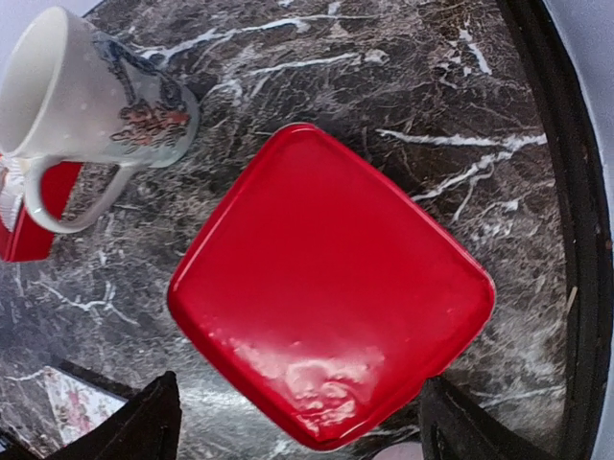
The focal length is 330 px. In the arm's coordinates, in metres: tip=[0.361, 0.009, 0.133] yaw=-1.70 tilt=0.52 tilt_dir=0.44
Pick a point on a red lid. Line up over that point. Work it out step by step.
Red lid: at (320, 289)
Going straight down, the gripper lands at: (355, 306)
Gap right in the picture ≈ -0.023 m
Gap up in the picture ≈ 0.010 m
Picture right, in the arm's axes = (cos(yaw), sin(yaw)) = (cos(-1.70), sin(-1.70)) = (-0.129, -0.992)
Picture up, in the arm's axes = (-sin(yaw), cos(yaw)) = (0.992, -0.129)
Move = gap right × picture right + gap up × picture up = -0.023 × (-0.129, -0.992) + 0.010 × (0.992, -0.129) = (0.013, 0.022) m
Target = tip + move = (0.361, 0.009) + (0.013, 0.022) = (0.374, 0.031) m
Distance to move = √(0.013² + 0.022²) = 0.026 m
Lined up before moving (within 0.02 m)? 0.026 ≥ 0.02, so no
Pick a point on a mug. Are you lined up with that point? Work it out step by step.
Mug: at (82, 100)
Going straight down, the gripper lands at: (355, 306)
Gap right in the picture ≈ -0.120 m
Gap up in the picture ≈ 0.119 m
Picture right, in the arm's axes = (cos(yaw), sin(yaw)) = (cos(-1.70), sin(-1.70)) = (-0.129, -0.992)
Picture up, in the arm's axes = (-sin(yaw), cos(yaw)) = (0.992, -0.129)
Move = gap right × picture right + gap up × picture up = -0.120 × (-0.129, -0.992) + 0.119 × (0.992, -0.129) = (0.134, 0.104) m
Target = tip + move = (0.361, 0.009) + (0.134, 0.104) = (0.495, 0.113) m
Distance to move = √(0.134² + 0.104²) = 0.170 m
Lined up (within 0.02 m)? 0.170 ≥ 0.02, so no
